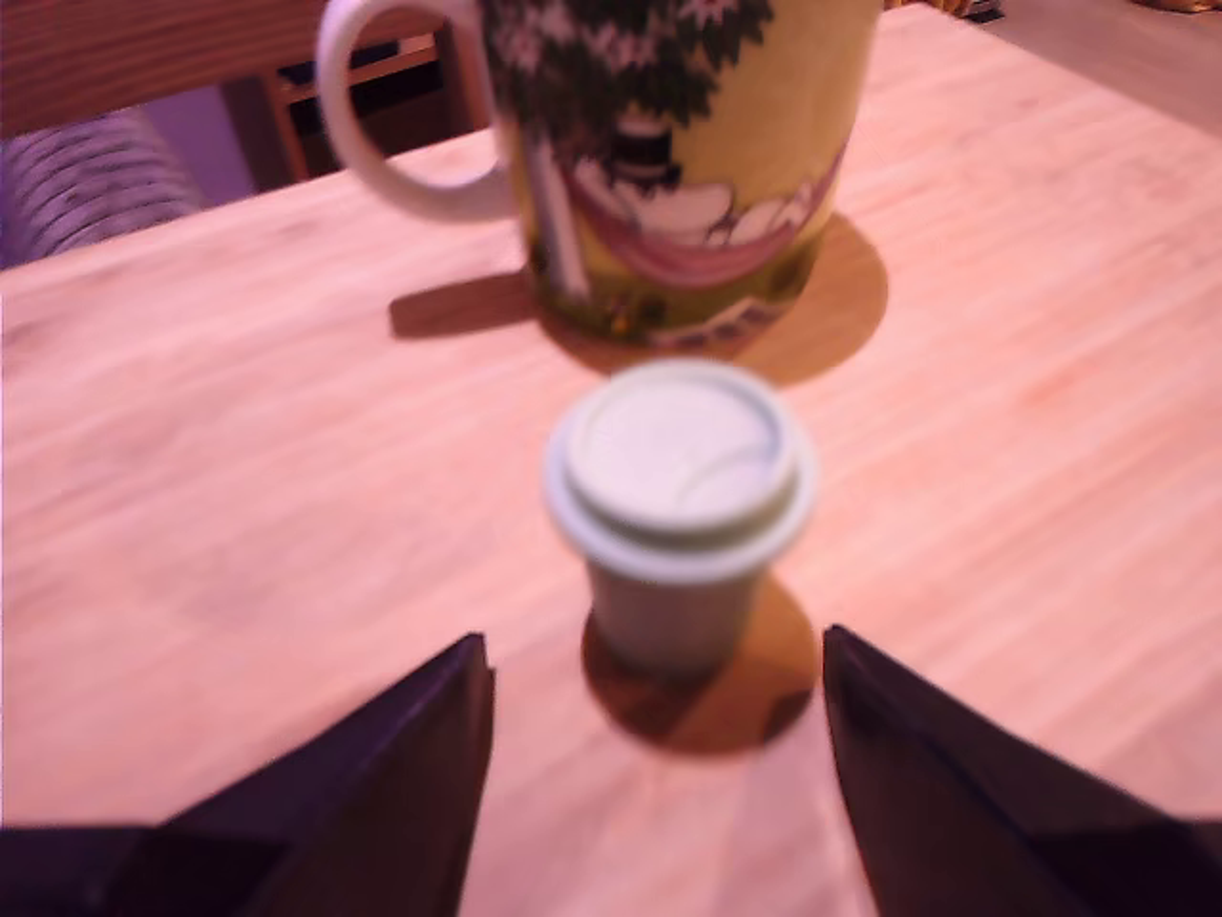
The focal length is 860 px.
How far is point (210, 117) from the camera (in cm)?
123.8
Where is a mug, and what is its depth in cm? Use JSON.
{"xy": [673, 128], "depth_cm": 14.8}
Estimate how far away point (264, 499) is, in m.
0.163
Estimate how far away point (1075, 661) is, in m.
0.136
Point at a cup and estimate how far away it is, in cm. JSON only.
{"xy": [680, 469], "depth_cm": 10.8}
